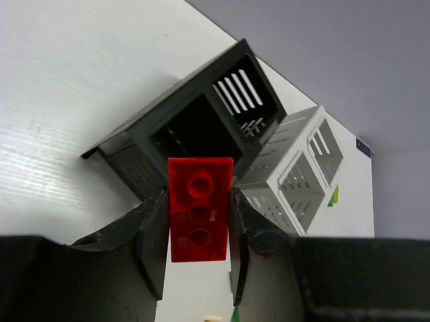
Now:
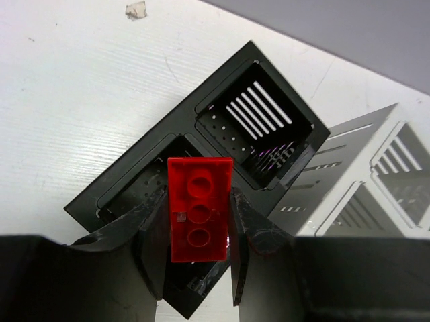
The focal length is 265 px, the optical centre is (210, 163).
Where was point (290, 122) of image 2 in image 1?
[261, 104]
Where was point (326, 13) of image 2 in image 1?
[274, 35]
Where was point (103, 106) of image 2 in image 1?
[99, 68]
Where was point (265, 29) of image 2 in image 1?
[228, 36]
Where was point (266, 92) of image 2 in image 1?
[248, 78]
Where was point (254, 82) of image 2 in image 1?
[240, 69]
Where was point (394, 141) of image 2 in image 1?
[315, 131]
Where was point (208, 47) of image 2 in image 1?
[187, 40]
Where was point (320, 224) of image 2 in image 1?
[281, 174]
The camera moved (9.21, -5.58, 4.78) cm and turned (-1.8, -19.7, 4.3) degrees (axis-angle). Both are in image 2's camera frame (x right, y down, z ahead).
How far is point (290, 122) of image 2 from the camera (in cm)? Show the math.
In image 1: (261, 104)
Lens distortion: small
Without the rotation = (261, 104) rotated by (1.8, 19.7, -4.3) degrees = (362, 78)
Disparity in x = 362 - 290 = 72 px
Pixels from centre = 362 - 210 = 152 px
Depth = (focal length * move right - pixels from centre * move ahead) / disparity = (265 * 9.21 - 152 * 4.78) / 72 = (2440.65 - 726.56) / 72 = 1714.09 / 72 = 23.8 cm
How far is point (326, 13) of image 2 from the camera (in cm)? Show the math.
In image 1: (274, 35)
Lens distortion: small
Without the rotation = (274, 35) rotated by (1.8, 19.7, -4.3) degrees = (373, -6)
Disparity in x = 373 - 326 = 47 px
Pixels from centre = 373 - 210 = 163 px
Depth = (focal length * move right - pixels from centre * move ahead) / disparity = (265 * 9.21 - 163 * 4.78) / 47 = (2440.65 - 779.14) / 47 = 1661.51 / 47 = 35.4 cm
